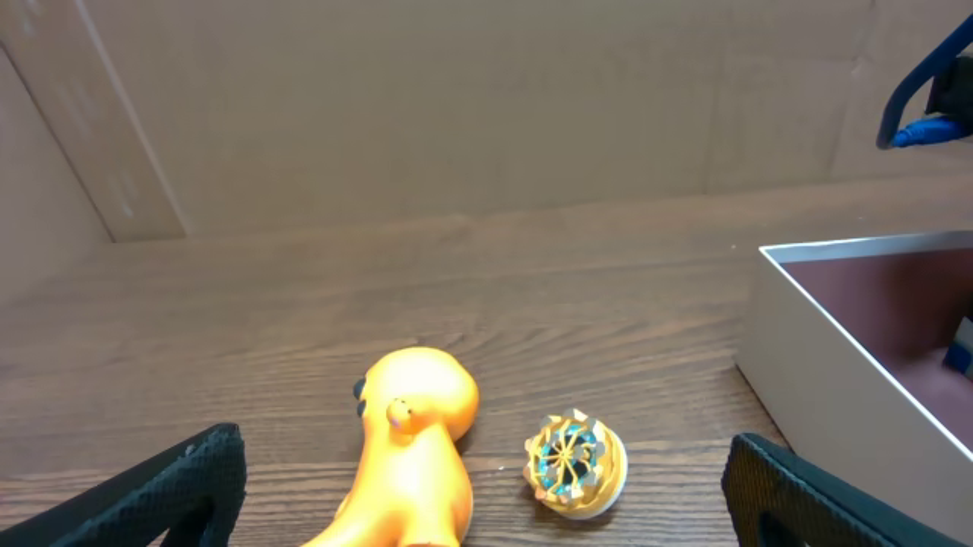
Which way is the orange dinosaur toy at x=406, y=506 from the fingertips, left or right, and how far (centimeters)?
Left by 3.3 cm.
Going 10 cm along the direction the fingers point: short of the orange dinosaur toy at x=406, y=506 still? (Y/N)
N.
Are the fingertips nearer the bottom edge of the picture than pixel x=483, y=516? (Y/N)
N.
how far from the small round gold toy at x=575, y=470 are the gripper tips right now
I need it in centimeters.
Approx. 16.9 cm.
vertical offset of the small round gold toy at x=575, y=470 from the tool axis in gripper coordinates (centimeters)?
Down by 12.3 cm.
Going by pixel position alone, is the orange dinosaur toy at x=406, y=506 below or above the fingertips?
Below.
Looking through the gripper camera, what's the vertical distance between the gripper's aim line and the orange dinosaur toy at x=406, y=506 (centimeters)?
Down by 10.3 cm.
